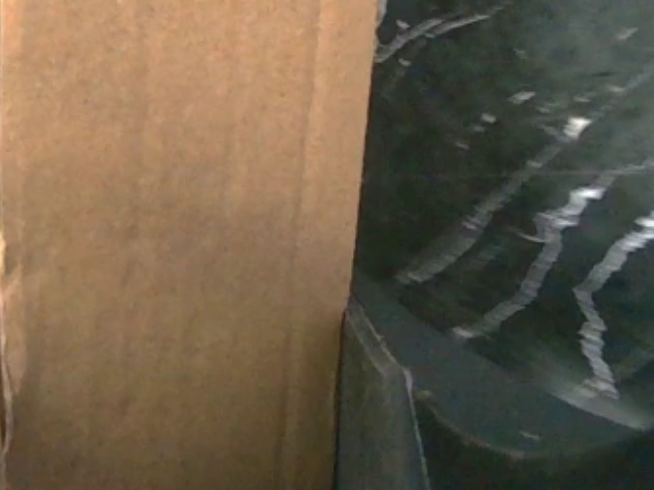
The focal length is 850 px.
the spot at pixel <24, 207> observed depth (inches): 3.9
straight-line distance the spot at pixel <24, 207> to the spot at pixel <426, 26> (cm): 11.8
